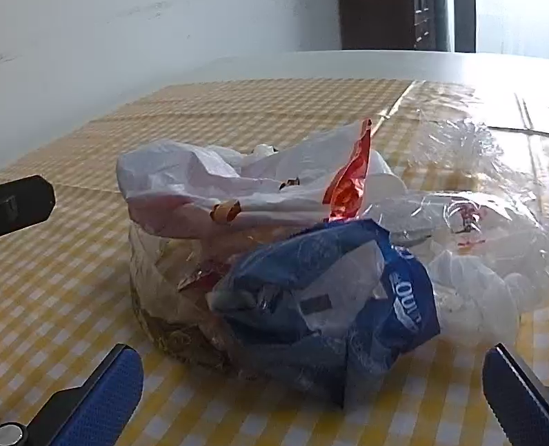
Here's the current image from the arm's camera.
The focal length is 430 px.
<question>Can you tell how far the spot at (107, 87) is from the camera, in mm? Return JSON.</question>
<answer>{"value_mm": 982}</answer>
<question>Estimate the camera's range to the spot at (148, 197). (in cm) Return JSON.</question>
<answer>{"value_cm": 23.3}</answer>
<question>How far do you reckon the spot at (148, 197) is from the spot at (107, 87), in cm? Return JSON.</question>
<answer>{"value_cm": 89.2}</answer>
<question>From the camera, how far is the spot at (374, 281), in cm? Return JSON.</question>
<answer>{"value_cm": 15.7}</answer>
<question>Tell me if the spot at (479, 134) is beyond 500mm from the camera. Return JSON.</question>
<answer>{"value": false}</answer>
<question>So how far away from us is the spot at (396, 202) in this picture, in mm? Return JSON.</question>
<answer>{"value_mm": 244}</answer>
